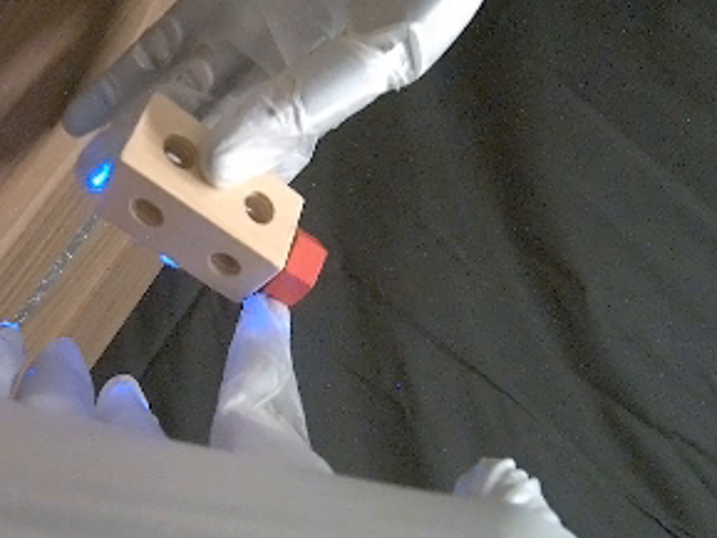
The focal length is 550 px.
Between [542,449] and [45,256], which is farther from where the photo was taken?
[542,449]

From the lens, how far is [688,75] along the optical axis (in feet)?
3.25

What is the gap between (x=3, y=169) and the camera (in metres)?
0.23

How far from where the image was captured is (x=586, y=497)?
0.75 meters

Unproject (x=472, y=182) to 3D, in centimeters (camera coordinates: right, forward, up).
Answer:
(13.6, 82.8, 10.2)

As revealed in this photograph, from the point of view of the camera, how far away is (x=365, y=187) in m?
0.77

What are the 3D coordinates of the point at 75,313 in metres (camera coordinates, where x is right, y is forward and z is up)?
(-0.237, 0.422, -0.033)

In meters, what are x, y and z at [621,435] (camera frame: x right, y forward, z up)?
(0.307, 0.788, -0.196)

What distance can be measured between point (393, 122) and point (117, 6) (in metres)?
0.58

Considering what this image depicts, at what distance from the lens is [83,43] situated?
0.822ft

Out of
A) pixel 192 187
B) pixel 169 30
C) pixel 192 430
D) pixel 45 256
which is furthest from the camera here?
pixel 192 430

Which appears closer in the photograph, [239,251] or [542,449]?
[239,251]

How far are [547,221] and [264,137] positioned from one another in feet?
2.33

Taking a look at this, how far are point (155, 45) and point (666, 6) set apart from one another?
0.97 meters

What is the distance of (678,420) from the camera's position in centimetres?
82.0

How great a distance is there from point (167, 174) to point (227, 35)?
0.276 ft

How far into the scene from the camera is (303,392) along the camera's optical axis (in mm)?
655

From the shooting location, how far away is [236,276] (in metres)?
0.19

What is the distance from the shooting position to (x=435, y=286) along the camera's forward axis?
762 millimetres

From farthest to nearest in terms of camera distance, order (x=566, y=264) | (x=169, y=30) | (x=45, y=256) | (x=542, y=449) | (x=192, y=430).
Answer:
(x=566, y=264) → (x=542, y=449) → (x=192, y=430) → (x=45, y=256) → (x=169, y=30)

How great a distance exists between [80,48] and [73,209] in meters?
0.11

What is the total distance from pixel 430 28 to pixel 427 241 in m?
0.57

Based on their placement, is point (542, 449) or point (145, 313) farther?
point (542, 449)
